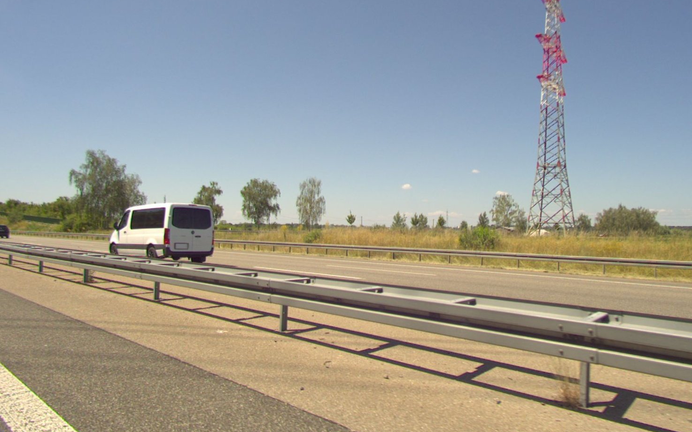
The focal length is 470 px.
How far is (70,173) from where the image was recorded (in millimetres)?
81814

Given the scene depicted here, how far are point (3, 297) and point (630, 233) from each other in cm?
2663

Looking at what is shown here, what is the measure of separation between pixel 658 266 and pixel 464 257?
8.93 m

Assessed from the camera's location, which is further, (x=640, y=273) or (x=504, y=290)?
(x=640, y=273)

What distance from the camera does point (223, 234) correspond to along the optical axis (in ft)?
51.5

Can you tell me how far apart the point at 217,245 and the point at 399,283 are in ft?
19.9

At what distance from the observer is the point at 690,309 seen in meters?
9.28

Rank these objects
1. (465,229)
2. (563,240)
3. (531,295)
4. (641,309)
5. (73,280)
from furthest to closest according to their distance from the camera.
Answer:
(465,229) → (563,240) → (73,280) → (531,295) → (641,309)

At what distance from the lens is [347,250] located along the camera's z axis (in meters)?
30.6

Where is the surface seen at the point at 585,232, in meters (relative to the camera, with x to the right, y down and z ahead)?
(13.14, 0.91, 24.93)

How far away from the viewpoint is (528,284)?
1448cm

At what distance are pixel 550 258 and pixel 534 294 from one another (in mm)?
10763

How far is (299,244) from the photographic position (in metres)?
38.5

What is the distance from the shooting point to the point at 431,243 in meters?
31.1

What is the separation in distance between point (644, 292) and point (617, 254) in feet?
35.8

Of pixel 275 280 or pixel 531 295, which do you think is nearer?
pixel 531 295

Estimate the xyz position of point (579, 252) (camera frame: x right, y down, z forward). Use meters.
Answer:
(12.39, 1.90, 24.12)

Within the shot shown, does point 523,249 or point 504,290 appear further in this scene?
point 523,249

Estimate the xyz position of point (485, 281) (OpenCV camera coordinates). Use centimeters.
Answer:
(460, 211, 1508)

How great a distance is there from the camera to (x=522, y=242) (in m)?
27.8

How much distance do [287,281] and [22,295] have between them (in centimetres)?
634

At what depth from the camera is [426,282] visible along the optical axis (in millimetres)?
14140

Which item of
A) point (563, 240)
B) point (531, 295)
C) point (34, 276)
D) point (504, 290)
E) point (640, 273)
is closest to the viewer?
point (531, 295)
